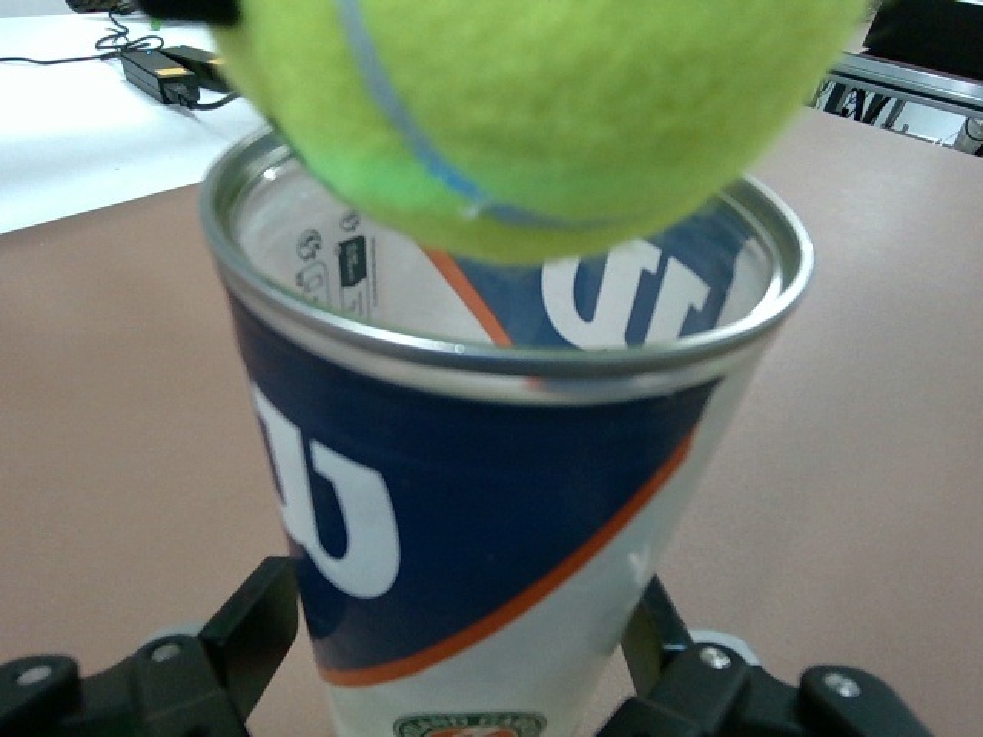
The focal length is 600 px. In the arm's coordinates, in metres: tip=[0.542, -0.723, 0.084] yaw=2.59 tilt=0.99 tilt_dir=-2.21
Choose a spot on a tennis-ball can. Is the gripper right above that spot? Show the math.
Tennis-ball can: at (489, 433)
Going straight down, the gripper lands at: (443, 721)
Gap right in the picture ≈ -0.002 m
Gap up in the picture ≈ -0.037 m, after correcting for the viewing angle (in raw pixels, the point is above the landing spot)
Picture right, in the arm's axes = (cos(yaw), sin(yaw)) = (cos(2.59), sin(2.59)) = (-0.852, 0.524)
Picture up, in the arm's axes = (-sin(yaw), cos(yaw)) = (-0.524, -0.852)
Move = gap right * picture right + gap up * picture up = -0.002 * (-0.852, 0.524) + (-0.037) * (-0.524, -0.852) = (0.021, 0.030) m
Goal = tip + move = (0.542, -0.723) + (0.021, 0.030) = (0.563, -0.693) m
Length of the move = sqrt(0.021^2 + 0.030^2) = 0.037 m
Lined up (within 0.02 m)? 0.037 >= 0.02, so no
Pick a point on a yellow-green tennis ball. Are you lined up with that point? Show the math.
Yellow-green tennis ball: at (499, 129)
Going straight down, the gripper lands at: (443, 721)
Gap right in the picture ≈ -0.004 m
Gap up in the picture ≈ -0.022 m, after correcting for the viewing angle (in raw pixels, the point is above the landing spot)
Picture right, in the arm's axes = (cos(yaw), sin(yaw)) = (cos(2.59), sin(2.59)) = (-0.852, 0.524)
Picture up, in the arm's axes = (-sin(yaw), cos(yaw)) = (-0.524, -0.852)
Move = gap right * picture right + gap up * picture up = -0.004 * (-0.852, 0.524) + (-0.022) * (-0.524, -0.852) = (0.015, 0.017) m
Goal = tip + move = (0.542, -0.723) + (0.015, 0.017) = (0.557, -0.706) m
Length of the move = sqrt(0.015^2 + 0.017^2) = 0.023 m
Lined up (within 0.02 m)? 0.023 >= 0.02, so no
